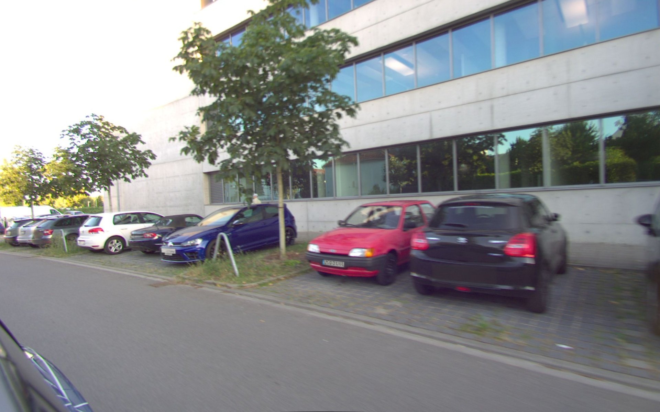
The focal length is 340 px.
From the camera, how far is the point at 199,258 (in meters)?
8.44

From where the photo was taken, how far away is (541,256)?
388 centimetres

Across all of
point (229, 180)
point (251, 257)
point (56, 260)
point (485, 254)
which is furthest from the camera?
point (56, 260)

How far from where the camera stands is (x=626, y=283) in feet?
17.6

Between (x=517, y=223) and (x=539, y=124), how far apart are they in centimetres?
708

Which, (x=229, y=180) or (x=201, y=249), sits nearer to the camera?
(x=229, y=180)

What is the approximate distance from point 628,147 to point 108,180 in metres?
49.0

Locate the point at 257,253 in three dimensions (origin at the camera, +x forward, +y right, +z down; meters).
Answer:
(10.25, -2.02, 1.43)

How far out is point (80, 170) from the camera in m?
13.4

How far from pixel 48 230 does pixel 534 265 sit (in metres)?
17.5

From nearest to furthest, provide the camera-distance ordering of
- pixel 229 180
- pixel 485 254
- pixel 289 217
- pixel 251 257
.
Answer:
pixel 485 254 → pixel 229 180 → pixel 251 257 → pixel 289 217

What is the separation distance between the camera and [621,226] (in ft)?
27.5

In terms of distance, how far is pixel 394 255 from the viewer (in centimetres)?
605

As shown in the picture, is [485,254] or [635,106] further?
[635,106]

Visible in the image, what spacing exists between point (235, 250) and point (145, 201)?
1670cm

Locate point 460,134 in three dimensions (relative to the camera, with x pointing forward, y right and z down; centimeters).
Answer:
(1068, 423, -213)

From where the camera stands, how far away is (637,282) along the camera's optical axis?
5412mm

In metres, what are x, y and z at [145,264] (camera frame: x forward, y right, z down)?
(9.83, -5.15, 1.66)

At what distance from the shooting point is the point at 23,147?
1971 centimetres

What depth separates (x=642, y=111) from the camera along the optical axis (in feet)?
27.2

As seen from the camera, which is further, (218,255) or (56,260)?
(56,260)

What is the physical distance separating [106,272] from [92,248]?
11.8ft

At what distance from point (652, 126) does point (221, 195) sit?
153ft
